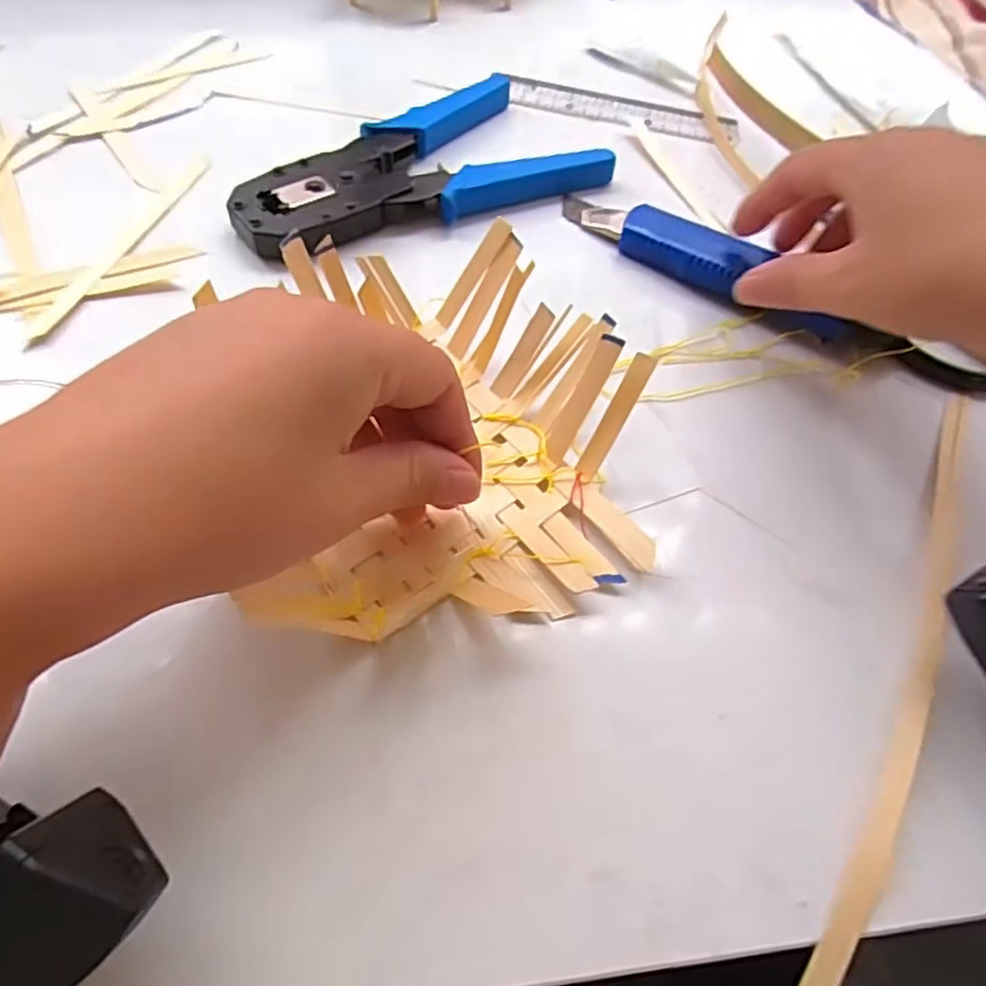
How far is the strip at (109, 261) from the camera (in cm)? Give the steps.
Edges: (206, 160), (24, 344)
True size across the view ≈ 12.1 cm
Size in the image = sqrt((206 - 24)^2 + (344 - 160)^2) = 259 px
Focal length ≈ 680 px
Depth = focal length * true size / size in the image = 680 * 12.1 / 259 = 31.8 cm
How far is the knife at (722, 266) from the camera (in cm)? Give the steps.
Edges: (563, 211), (853, 325)
True size across the view ≈ 15.1 cm
Size in the image = sqrt((853 - 563)^2 + (325 - 211)^2) = 312 px
Depth = focal length * true size / size in the image = 680 * 15.1 / 312 = 32.9 cm
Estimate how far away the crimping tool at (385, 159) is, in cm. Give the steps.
Edges: (239, 237), (609, 149)
True size across the view ≈ 20.0 cm
Size in the image = sqrt((609 - 239)^2 + (237 - 149)^2) = 380 px
Depth = focal length * true size / size in the image = 680 * 20.0 / 380 = 35.8 cm
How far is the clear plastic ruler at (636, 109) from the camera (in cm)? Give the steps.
Edges: (509, 90), (739, 134)
True size across the view ≈ 14.4 cm
Size in the image = sqrt((739 - 509)^2 + (134 - 90)^2) = 234 px
Depth = focal length * true size / size in the image = 680 * 14.4 / 234 = 41.8 cm
